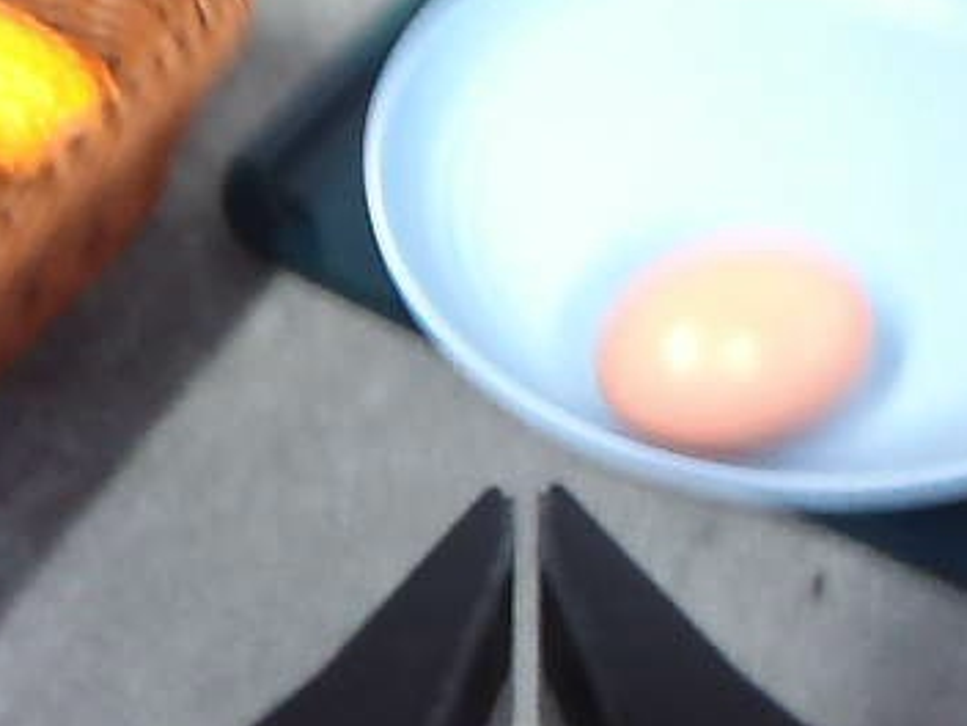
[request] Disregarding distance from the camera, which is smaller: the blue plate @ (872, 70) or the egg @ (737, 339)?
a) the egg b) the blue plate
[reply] a
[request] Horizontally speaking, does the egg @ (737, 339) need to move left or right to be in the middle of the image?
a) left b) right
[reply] a
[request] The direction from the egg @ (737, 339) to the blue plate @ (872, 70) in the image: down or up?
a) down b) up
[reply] b
